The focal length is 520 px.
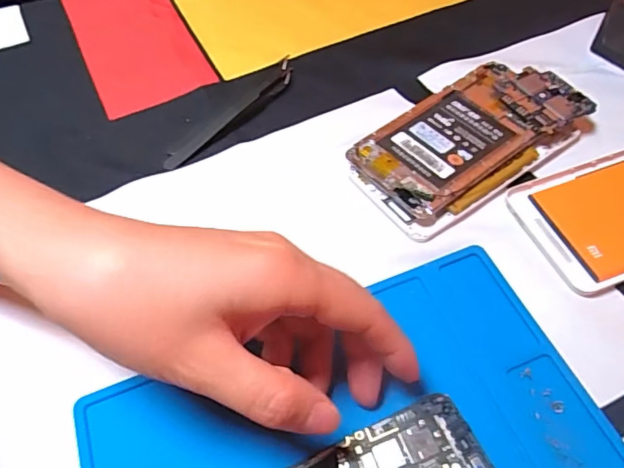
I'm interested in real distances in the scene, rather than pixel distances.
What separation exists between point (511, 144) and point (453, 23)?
14.8 centimetres

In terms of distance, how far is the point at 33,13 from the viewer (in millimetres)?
460

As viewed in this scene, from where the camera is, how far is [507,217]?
0.989 feet

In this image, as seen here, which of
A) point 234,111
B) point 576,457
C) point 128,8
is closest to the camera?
point 576,457

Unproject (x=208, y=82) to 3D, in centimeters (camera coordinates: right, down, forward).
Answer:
(-7.8, -11.5, 39.0)

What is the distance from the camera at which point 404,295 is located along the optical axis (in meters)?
0.277

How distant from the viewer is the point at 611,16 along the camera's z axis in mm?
370

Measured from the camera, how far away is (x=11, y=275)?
7.15 inches

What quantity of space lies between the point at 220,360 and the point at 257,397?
0.018m

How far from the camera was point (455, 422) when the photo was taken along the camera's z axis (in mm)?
235

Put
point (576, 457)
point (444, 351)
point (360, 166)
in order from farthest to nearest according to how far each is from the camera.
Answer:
point (360, 166), point (444, 351), point (576, 457)

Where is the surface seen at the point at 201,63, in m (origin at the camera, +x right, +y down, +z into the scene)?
(-0.086, -0.133, 0.402)

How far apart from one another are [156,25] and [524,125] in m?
0.310

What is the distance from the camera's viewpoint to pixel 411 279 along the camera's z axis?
281 mm

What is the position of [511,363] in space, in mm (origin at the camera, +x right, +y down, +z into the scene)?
(98, 64, 253)

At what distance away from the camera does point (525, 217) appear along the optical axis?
0.302 meters

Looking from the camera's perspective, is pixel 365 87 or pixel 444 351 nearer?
pixel 444 351

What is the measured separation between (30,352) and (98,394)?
4.6 cm

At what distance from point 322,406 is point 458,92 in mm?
246

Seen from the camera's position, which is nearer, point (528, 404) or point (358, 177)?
point (528, 404)

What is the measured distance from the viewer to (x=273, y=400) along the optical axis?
7.00 inches

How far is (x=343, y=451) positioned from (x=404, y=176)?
0.161 m
